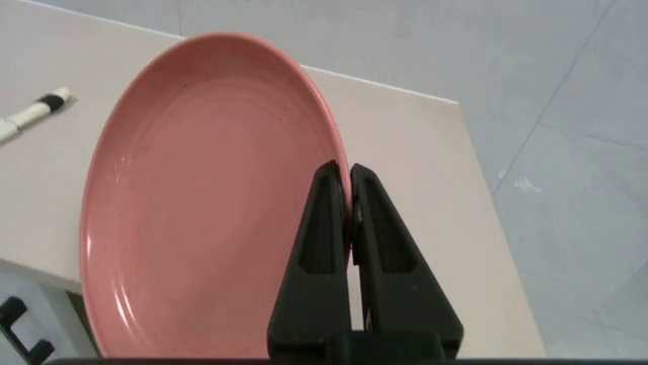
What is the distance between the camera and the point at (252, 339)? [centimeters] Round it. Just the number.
14

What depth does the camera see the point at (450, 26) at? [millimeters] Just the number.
604

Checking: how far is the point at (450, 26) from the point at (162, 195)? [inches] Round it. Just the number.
24

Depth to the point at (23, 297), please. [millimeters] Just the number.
311

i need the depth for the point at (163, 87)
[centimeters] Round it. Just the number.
17

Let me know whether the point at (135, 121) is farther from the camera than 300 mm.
No.

